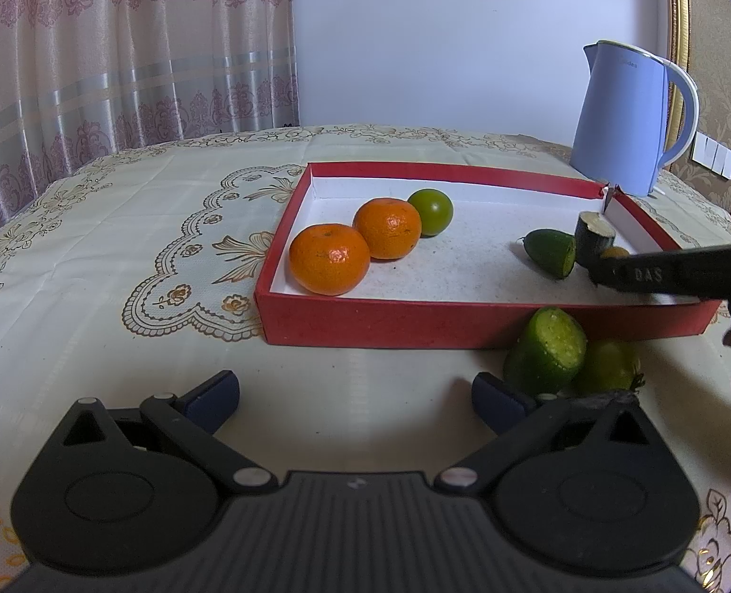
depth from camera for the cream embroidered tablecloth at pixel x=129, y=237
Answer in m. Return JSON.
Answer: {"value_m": 0.263}
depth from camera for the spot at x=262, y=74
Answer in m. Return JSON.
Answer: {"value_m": 1.023}
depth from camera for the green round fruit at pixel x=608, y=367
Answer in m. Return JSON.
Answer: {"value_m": 0.131}
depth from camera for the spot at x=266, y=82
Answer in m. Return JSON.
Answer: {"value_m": 1.057}
